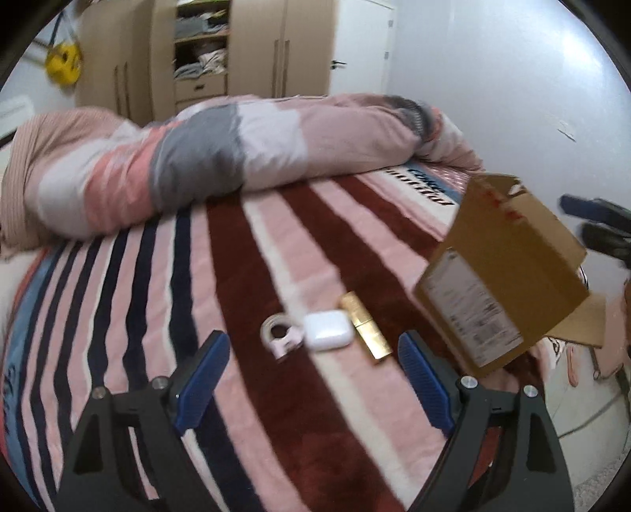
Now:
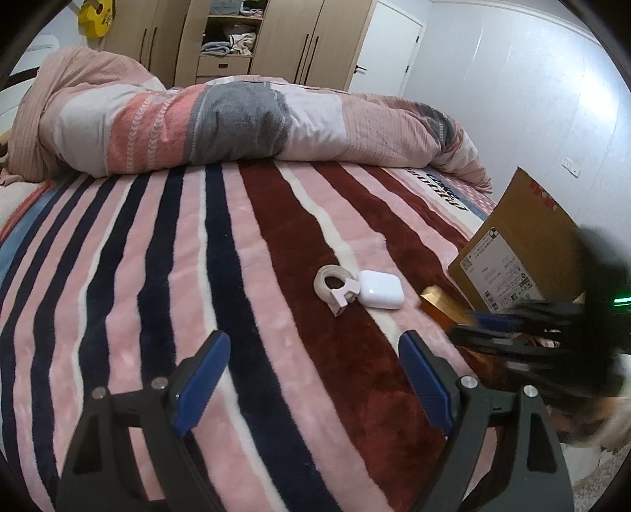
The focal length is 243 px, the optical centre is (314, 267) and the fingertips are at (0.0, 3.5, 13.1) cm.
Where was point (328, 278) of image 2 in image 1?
[274, 327]
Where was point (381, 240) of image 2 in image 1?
[335, 273]
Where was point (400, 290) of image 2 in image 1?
[348, 327]
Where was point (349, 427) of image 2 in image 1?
[284, 463]
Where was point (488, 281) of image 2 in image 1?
[453, 305]
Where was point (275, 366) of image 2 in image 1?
[222, 412]
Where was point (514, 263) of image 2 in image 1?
[477, 287]
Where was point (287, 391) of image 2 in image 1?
[231, 432]
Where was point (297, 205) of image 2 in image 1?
[253, 247]
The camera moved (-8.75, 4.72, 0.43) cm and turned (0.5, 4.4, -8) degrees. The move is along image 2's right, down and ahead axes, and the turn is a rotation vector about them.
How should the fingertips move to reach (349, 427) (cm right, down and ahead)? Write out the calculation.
Match in image 1: (284, 463)
Lens distortion: too large to triangulate
Depth by eye: about 14.9 cm
Right of the camera: about 2.5 cm
Down from the camera: about 11.9 cm
From the fingertips = (right, down, depth) - fingertips = (2.5, 11.9, 14.9) - (0.0, 3.5, 13.1) = (2.5, 8.4, 1.8) cm
Between the fingers? no
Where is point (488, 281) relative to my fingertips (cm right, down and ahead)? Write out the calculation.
Match in image 1: (453, 305)
Lens distortion: too large to triangulate
Depth by eye: about 24.6 cm
Right of the camera: about 21.6 cm
Down from the camera: about 1.8 cm
From the fingertips = (right, down, depth) - fingertips = (21.6, 1.8, 24.6) - (0.0, 3.5, 13.1) = (21.6, -1.7, 11.5) cm
Between the fingers? no
